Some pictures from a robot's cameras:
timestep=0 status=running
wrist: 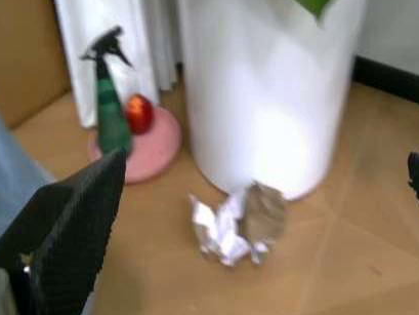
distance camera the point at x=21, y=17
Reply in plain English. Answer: 83.4 cm, roughly.
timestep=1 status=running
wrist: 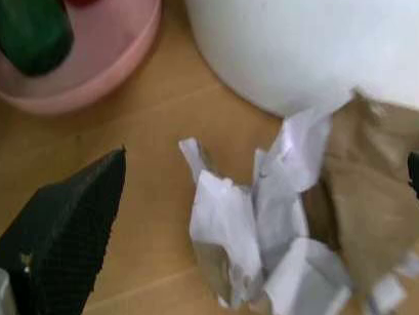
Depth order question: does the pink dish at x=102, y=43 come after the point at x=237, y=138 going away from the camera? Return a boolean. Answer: true
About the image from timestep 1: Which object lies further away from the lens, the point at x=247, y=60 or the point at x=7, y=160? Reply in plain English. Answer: Probably the point at x=7, y=160.
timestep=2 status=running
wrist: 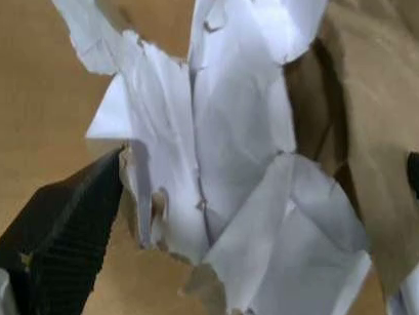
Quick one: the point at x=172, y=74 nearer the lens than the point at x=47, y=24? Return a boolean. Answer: true
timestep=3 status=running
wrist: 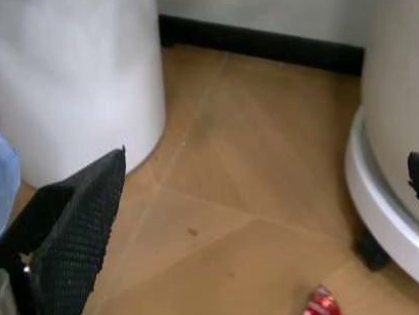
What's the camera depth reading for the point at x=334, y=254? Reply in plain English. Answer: Approximately 55.6 cm.
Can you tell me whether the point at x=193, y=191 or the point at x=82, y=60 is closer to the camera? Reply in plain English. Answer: The point at x=82, y=60, by the look of it.
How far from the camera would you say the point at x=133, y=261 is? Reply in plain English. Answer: Estimated at 57.8 cm.
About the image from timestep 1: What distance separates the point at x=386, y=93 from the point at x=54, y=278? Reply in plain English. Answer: I'd say 24.8 cm.
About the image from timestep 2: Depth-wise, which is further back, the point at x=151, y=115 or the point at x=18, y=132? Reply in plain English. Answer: The point at x=18, y=132 is further away.
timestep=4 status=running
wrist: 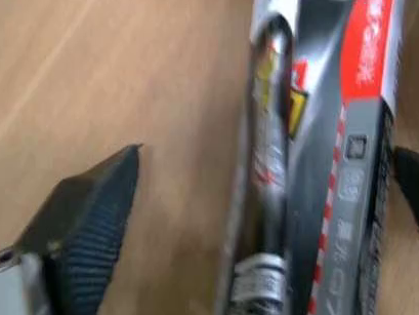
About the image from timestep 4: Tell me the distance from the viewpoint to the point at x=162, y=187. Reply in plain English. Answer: 14.7 cm or so.
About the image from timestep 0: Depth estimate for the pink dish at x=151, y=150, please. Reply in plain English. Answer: The camera is 82.6 cm from the pink dish at x=151, y=150.
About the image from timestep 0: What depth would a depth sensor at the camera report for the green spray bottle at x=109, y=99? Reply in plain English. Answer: It's 74.2 cm away.
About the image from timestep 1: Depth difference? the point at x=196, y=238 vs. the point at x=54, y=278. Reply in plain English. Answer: 12.5 cm more distance.
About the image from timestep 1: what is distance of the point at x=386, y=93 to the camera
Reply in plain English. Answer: Somewhere near 24.6 cm.
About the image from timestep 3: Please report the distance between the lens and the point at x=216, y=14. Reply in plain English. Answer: It's 93.8 cm away.
